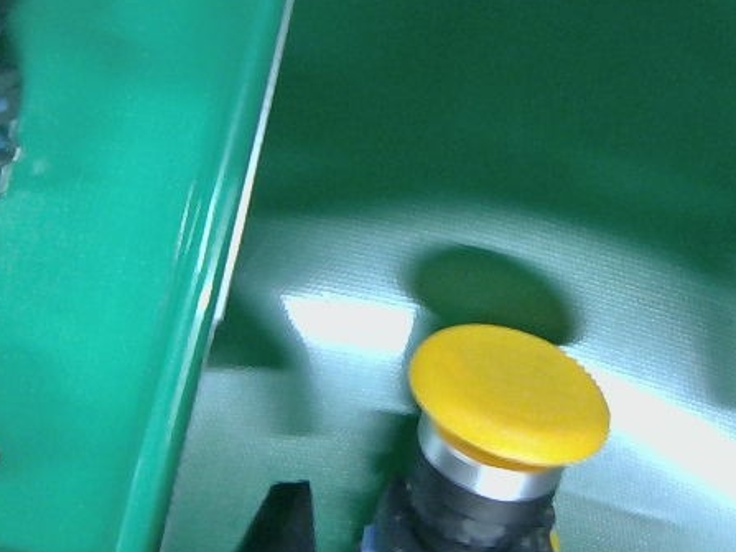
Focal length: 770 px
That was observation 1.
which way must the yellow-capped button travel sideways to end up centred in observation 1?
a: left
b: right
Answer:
a
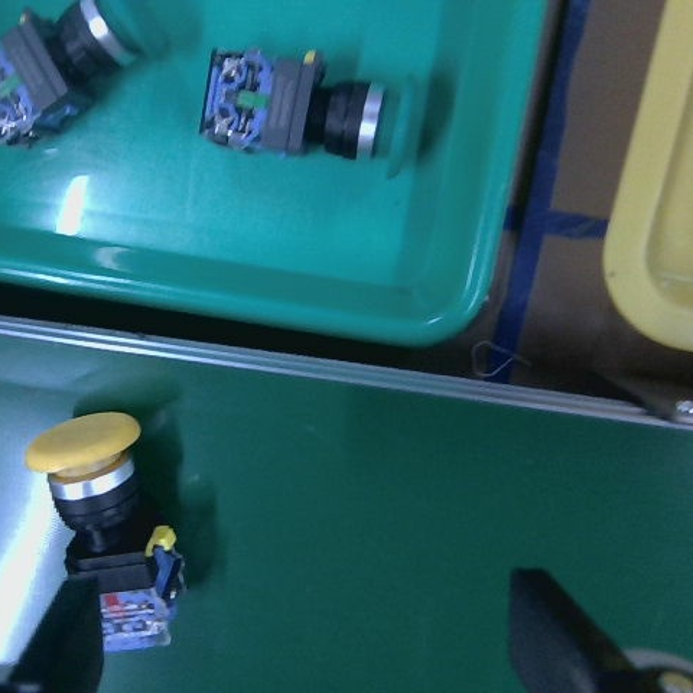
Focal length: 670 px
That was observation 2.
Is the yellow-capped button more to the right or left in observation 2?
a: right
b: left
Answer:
b
